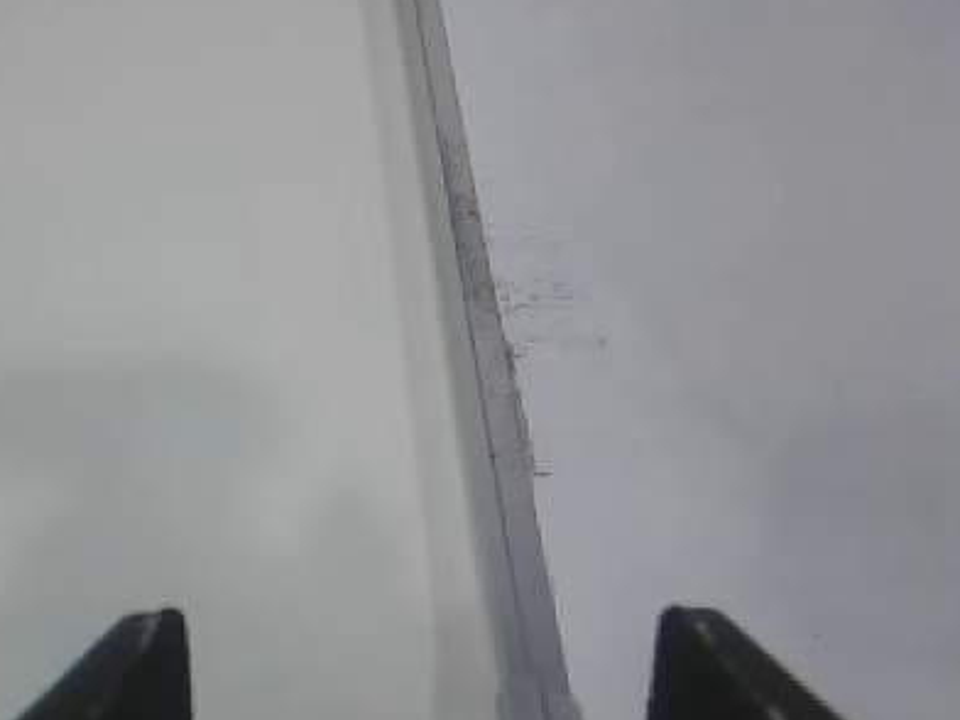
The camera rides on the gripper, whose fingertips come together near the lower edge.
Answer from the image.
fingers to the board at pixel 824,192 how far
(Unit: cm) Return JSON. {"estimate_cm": 36.2}
